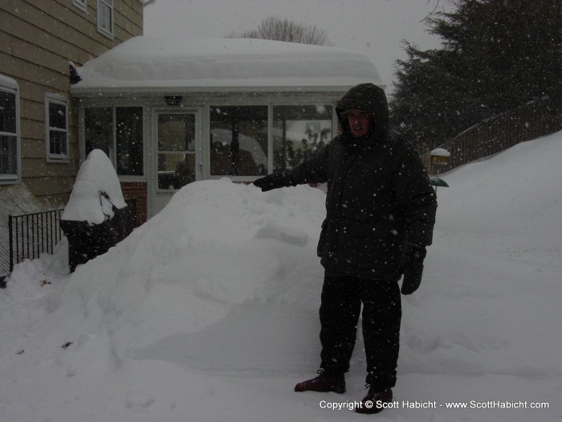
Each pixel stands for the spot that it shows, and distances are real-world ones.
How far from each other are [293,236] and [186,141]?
632 centimetres

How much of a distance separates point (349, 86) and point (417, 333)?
632 centimetres

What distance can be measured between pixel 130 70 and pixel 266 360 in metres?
8.06

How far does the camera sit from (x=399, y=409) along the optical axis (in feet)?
9.05

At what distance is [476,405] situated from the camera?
2789mm

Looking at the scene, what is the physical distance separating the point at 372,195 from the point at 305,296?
3.68 feet

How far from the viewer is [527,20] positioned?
15.8 metres

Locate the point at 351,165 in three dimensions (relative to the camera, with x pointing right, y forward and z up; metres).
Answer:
(0.45, 2.92, 0.29)

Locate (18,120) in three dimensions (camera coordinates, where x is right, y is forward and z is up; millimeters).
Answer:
(-4313, 7559, 1493)

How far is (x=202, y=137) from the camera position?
9.53m

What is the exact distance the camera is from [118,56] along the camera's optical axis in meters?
9.83

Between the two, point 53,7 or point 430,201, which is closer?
point 430,201

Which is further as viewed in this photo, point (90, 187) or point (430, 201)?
point (90, 187)

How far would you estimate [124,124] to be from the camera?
9703 mm

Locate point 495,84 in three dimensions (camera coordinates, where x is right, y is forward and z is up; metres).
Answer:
(8.70, 18.61, 5.11)

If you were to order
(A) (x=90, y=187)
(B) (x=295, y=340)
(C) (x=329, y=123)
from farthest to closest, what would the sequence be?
(C) (x=329, y=123) > (A) (x=90, y=187) > (B) (x=295, y=340)

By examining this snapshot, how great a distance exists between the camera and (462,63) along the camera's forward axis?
20.5m

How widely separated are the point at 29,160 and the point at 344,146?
681cm

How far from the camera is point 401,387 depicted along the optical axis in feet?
9.81

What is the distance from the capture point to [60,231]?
7.71 m

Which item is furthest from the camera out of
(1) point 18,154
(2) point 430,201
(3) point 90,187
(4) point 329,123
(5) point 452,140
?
(5) point 452,140

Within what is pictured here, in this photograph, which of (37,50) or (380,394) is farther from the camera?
(37,50)

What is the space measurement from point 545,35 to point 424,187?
16802mm
